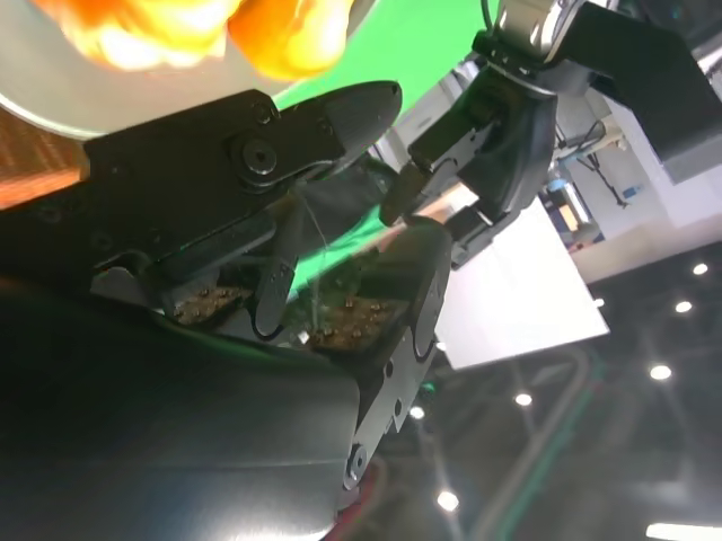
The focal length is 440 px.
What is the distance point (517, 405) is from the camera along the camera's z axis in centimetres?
442.7

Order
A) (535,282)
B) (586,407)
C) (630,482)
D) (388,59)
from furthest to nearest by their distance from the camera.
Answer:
1. (586,407)
2. (630,482)
3. (535,282)
4. (388,59)

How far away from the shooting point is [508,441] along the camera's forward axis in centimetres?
404.1

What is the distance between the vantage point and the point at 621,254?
15.215ft

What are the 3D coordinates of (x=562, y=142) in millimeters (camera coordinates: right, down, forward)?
(1043, -676, 2321)

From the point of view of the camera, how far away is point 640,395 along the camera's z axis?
12.266 ft

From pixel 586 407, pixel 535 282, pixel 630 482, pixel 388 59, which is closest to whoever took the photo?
pixel 388 59

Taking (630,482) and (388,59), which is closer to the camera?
(388,59)

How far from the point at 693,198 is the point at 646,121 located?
4.230m

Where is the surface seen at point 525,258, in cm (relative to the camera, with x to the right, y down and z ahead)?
(88.7, -5.9, 244.8)

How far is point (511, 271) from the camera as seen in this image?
8.269 ft

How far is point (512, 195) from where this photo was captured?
0.292m

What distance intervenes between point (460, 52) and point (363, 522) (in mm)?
4226

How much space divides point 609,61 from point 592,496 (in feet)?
12.146

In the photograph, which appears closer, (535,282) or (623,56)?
(623,56)

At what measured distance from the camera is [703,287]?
4.510m

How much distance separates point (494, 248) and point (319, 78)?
2.183 metres

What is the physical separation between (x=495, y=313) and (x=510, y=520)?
5.723 feet

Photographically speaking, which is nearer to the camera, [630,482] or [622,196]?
[630,482]

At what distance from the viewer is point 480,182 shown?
299 mm

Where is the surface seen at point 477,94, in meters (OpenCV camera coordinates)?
(0.074, -0.116, 0.288)

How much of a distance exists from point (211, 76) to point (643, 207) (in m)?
4.586

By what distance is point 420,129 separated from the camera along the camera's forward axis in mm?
2213
